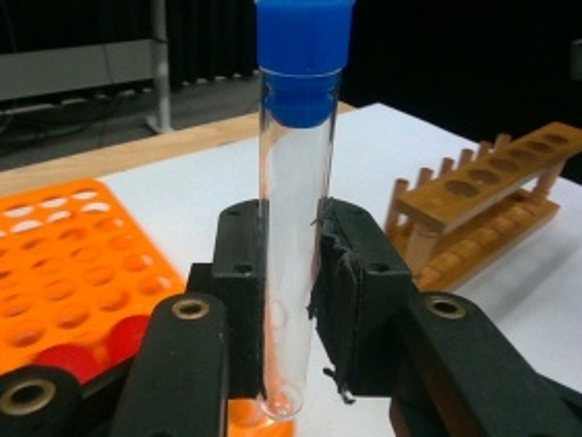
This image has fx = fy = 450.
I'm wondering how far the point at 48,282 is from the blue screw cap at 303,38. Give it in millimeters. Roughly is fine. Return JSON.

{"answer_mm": 224}

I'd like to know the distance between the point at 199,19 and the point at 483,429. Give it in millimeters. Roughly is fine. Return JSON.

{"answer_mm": 2495}

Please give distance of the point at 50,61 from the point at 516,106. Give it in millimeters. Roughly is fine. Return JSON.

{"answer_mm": 1474}

